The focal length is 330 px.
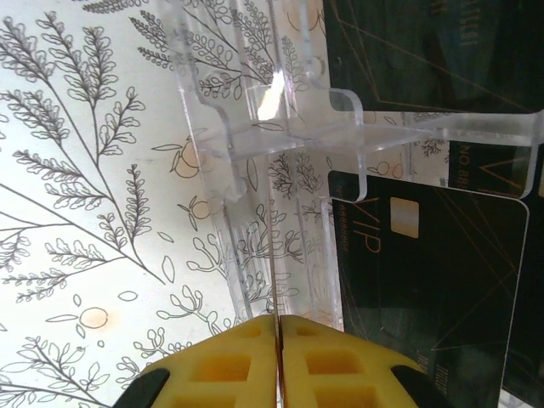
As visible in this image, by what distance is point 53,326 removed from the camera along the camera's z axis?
114mm

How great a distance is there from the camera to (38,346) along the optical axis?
115 millimetres

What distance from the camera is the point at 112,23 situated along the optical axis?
0.094 metres

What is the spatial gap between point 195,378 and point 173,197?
6.7 cm

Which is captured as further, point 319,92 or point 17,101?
point 319,92

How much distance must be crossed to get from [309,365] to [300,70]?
0.094m

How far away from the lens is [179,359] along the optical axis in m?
0.067

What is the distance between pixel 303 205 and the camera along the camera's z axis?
135 mm

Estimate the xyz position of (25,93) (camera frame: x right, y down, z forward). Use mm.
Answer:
(-69, -31, 91)

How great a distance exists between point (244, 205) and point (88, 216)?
0.053 meters

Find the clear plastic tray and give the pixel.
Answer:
(280, 137)

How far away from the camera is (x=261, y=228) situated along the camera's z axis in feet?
0.432

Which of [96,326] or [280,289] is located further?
[280,289]

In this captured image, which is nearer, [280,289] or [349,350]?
[349,350]

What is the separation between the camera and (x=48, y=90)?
0.093 meters

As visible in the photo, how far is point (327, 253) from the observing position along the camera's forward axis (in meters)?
0.146

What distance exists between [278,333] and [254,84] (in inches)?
3.15

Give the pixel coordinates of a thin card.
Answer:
[274,280]

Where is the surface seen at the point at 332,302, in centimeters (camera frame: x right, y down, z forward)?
(2.7, 4.6, 15.6)
